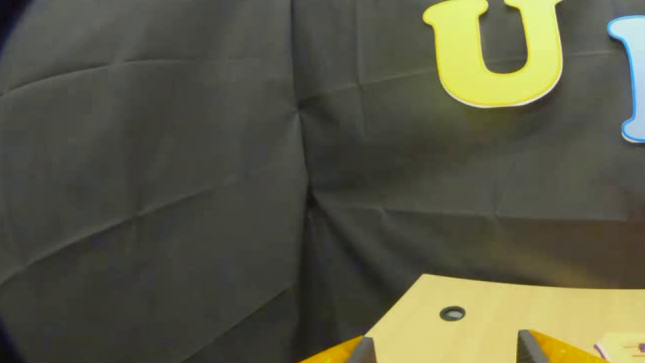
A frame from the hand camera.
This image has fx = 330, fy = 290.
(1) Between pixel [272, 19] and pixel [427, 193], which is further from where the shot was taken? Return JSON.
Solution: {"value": "pixel [272, 19]"}
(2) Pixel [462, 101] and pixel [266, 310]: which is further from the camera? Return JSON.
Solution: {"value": "pixel [266, 310]"}
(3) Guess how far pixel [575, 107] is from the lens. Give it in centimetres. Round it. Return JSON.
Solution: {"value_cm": 53}
